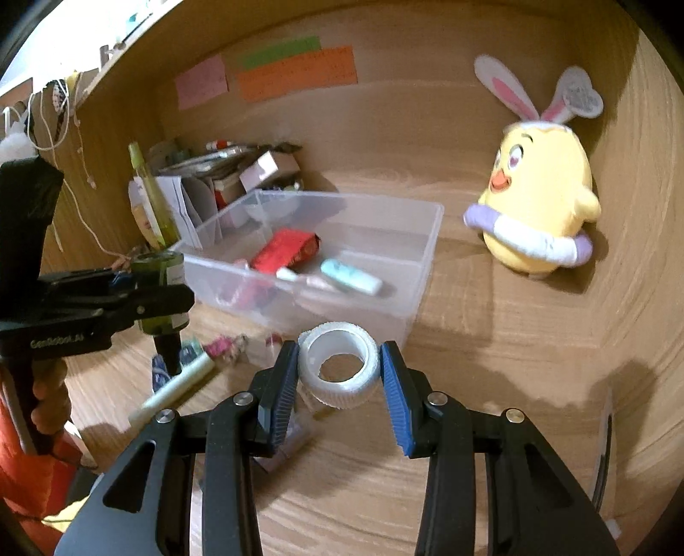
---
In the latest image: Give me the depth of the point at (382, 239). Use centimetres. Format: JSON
{"estimate_cm": 31.1}
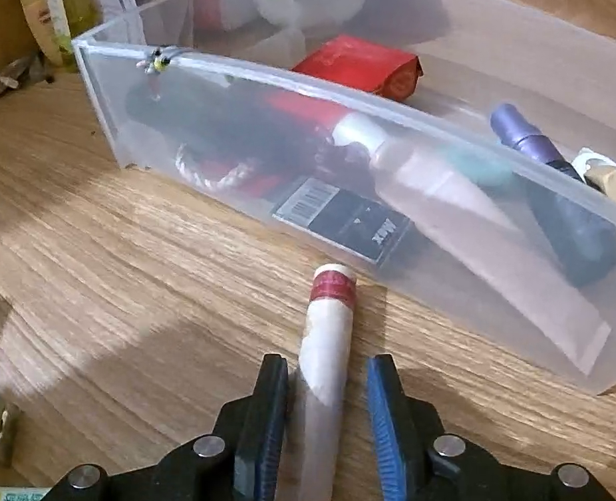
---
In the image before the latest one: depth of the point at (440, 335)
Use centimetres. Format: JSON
{"estimate_cm": 21.9}
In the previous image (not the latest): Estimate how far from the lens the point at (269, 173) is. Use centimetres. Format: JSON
{"estimate_cm": 36.5}
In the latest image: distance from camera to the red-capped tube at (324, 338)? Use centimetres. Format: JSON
{"estimate_cm": 12.2}
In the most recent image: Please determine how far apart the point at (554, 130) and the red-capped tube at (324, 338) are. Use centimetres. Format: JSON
{"estimate_cm": 19.2}
